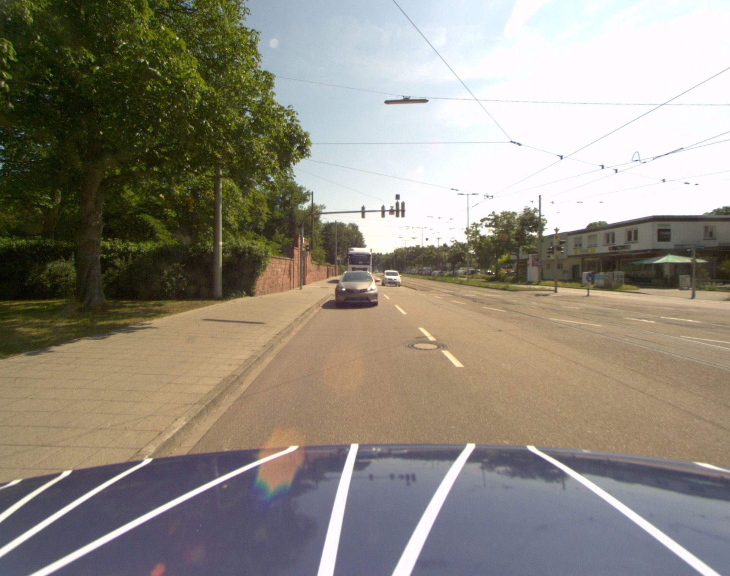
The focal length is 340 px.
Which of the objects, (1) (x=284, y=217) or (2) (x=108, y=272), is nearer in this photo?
(2) (x=108, y=272)

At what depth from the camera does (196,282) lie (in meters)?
14.3

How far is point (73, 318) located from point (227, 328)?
4375mm

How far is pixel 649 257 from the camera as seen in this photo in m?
37.3

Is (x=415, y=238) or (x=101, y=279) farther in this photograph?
(x=415, y=238)

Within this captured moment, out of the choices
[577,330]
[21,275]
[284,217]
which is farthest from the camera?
[284,217]

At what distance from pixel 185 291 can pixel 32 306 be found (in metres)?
5.15

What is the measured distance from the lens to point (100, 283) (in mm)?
13132

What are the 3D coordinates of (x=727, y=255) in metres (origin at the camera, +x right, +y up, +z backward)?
(32.04, 2.97, -31.31)

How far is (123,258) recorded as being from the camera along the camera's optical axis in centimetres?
1416

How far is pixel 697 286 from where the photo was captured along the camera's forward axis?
27130 millimetres

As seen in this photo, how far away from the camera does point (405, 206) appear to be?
78.5ft

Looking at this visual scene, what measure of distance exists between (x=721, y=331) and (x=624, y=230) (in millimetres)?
34180

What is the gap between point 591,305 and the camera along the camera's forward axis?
16.9 m

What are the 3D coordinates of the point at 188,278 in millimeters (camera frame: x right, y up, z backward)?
(-7391, 429, -14164)

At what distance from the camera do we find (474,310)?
14484 millimetres

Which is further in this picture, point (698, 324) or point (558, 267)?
point (558, 267)

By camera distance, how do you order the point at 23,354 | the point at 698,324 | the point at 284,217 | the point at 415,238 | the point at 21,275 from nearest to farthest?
1. the point at 23,354
2. the point at 698,324
3. the point at 21,275
4. the point at 415,238
5. the point at 284,217

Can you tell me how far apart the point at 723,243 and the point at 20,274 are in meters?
47.0

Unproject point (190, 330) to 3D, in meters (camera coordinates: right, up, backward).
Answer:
(-4.20, -1.01, -8.18)

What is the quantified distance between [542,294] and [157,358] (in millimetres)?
23261

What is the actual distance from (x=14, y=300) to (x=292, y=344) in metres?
12.9

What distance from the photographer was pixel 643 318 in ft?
41.2
